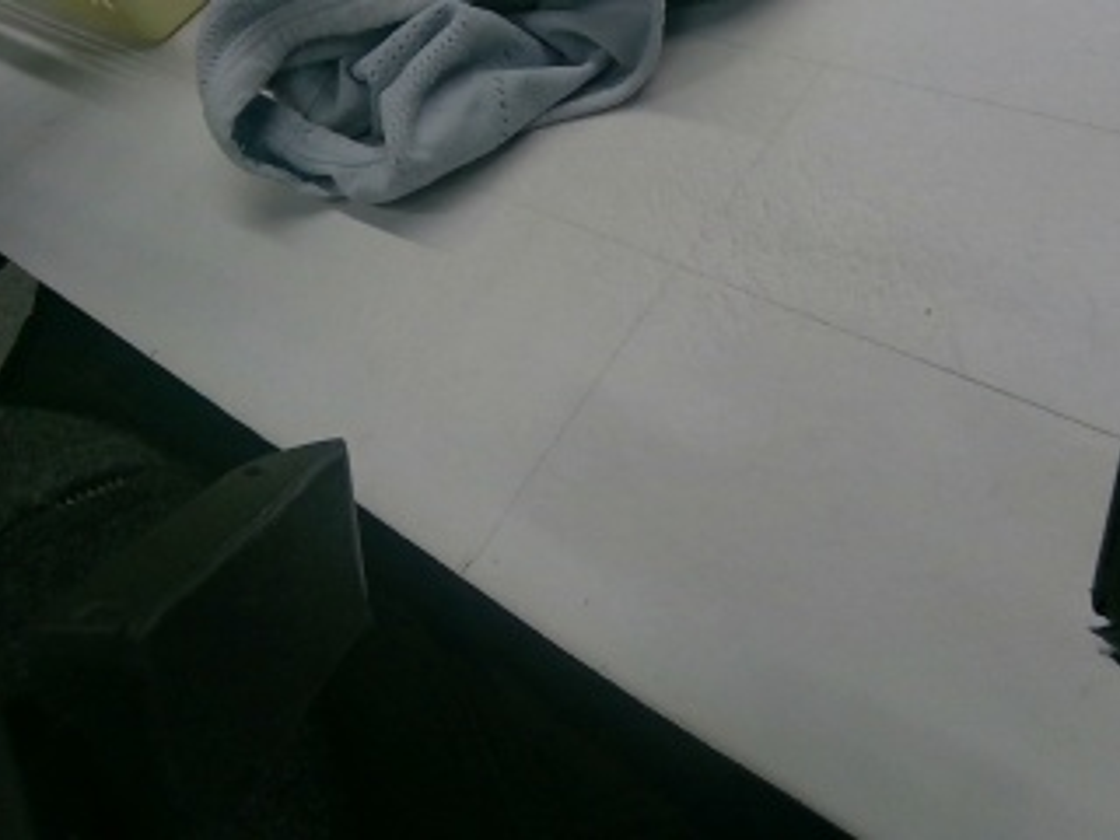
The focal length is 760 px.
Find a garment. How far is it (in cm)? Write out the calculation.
Position in the image: (365, 92)
Opposite edges: (204, 101), (624, 101)
Apparent span = 624 - 204 = 420 px
True span ~ 13.8 cm
Distance = focal length * true span / apparent span = 760 * 13.8 / 420 = 25.0 cm
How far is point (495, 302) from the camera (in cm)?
24.0
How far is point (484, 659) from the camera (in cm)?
18.9
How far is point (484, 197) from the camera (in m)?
0.263
